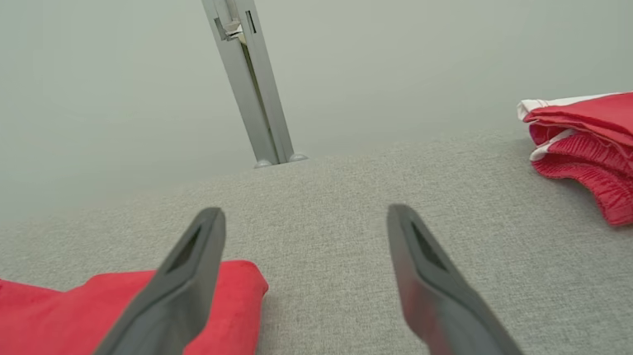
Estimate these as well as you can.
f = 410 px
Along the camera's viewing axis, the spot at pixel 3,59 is 0.700 m out.
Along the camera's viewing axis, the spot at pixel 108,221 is 0.422 m out.
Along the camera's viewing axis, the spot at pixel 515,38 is 0.659 m out.
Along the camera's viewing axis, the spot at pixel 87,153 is 0.785 m out.
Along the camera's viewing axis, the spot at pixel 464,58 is 0.676 m out.
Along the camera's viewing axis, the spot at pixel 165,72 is 0.703 m out.
